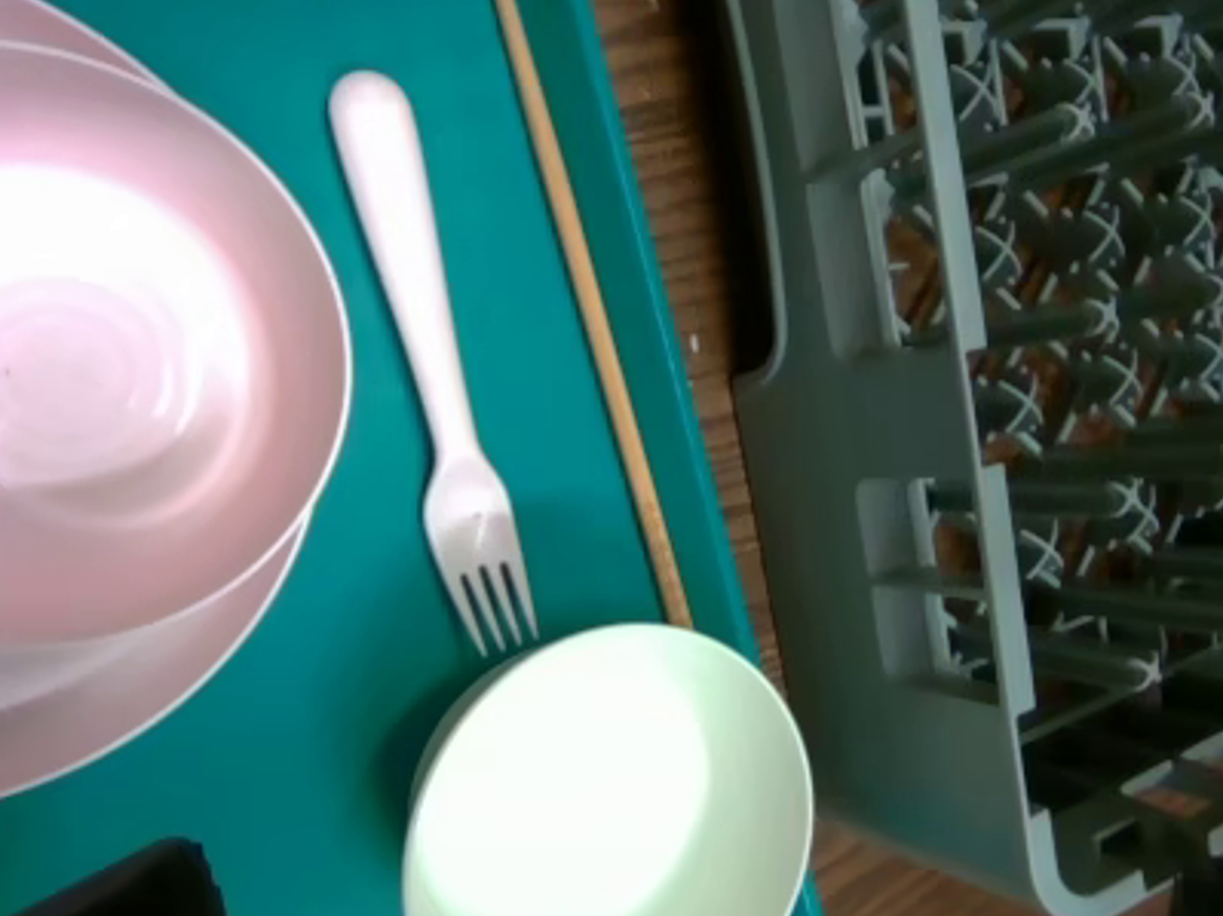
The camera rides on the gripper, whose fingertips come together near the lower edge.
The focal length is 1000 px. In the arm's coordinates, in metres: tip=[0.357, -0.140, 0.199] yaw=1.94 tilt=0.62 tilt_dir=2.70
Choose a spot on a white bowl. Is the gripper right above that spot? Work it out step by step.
White bowl: pixel (608, 840)
Spot straight below the gripper: (357, 632)
Offset right in the picture ≈ 0.074 m
Offset up in the picture ≈ -0.069 m
Picture right, in the arm's axes = (cos(yaw), sin(yaw)) = (cos(1.94), sin(1.94)) = (-0.361, 0.933)
Picture up, in the arm's axes = (-sin(yaw), cos(yaw)) = (-0.933, -0.361)
Move = offset right × picture right + offset up × picture up = 0.074 × (-0.361, 0.933) + (-0.069) × (-0.933, -0.361) = (0.038, 0.094) m
Target = tip + move = (0.357, -0.140) + (0.038, 0.094) = (0.395, -0.046) m
Length of the move = √(0.038² + 0.094²) = 0.101 m
Lined up (within 0.02 m)? 0.101 ≥ 0.02, so no
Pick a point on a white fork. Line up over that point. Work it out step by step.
White fork: pixel (424, 329)
Spot straight below the gripper: (357, 632)
Offset right in the picture ≈ 0.016 m
Offset up in the picture ≈ 0.084 m
Picture right, in the arm's axes = (cos(yaw), sin(yaw)) = (cos(1.94), sin(1.94)) = (-0.361, 0.933)
Picture up, in the arm's axes = (-sin(yaw), cos(yaw)) = (-0.933, -0.361)
Move = offset right × picture right + offset up × picture up = 0.016 × (-0.361, 0.933) + 0.084 × (-0.933, -0.361) = (-0.084, -0.015) m
Target = tip + move = (0.357, -0.140) + (-0.084, -0.015) = (0.273, -0.155) m
Length of the move = √((-0.084)² + (-0.015)²) = 0.085 m
Already lined up (within 0.02 m)? 0.085 ≥ 0.02, so no
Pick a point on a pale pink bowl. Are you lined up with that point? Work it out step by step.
Pale pink bowl: pixel (4, 329)
Spot straight below the gripper: (357, 632)
Offset right in the picture ≈ -0.081 m
Offset up in the picture ≈ 0.076 m
Picture right, in the arm's axes = (cos(yaw), sin(yaw)) = (cos(1.94), sin(1.94)) = (-0.361, 0.933)
Picture up, in the arm's axes = (-sin(yaw), cos(yaw)) = (-0.933, -0.361)
Move = offset right × picture right + offset up × picture up = -0.081 × (-0.361, 0.933) + 0.076 × (-0.933, -0.361) = (-0.042, -0.103) m
Target = tip + move = (0.357, -0.140) + (-0.042, -0.103) = (0.315, -0.243) m
Length of the move = √((-0.042)² + (-0.103)²) = 0.111 m
Lined up (within 0.02 m)? 0.111 ≥ 0.02, so no
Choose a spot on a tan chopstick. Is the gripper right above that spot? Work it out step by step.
Tan chopstick: pixel (586, 295)
Spot straight below the gripper: (357, 632)
Offset right in the picture ≈ 0.065 m
Offset up in the picture ≈ 0.098 m
Picture right, in the arm's axes = (cos(yaw), sin(yaw)) = (cos(1.94), sin(1.94)) = (-0.361, 0.933)
Picture up, in the arm's axes = (-sin(yaw), cos(yaw)) = (-0.933, -0.361)
Move = offset right × picture right + offset up × picture up = 0.065 × (-0.361, 0.933) + 0.098 × (-0.933, -0.361) = (-0.115, 0.025) m
Target = tip + move = (0.357, -0.140) + (-0.115, 0.025) = (0.242, -0.115) m
Length of the move = √((-0.115)² + 0.025²) = 0.118 m
Lined up (within 0.02 m)? 0.118 ≥ 0.02, so no
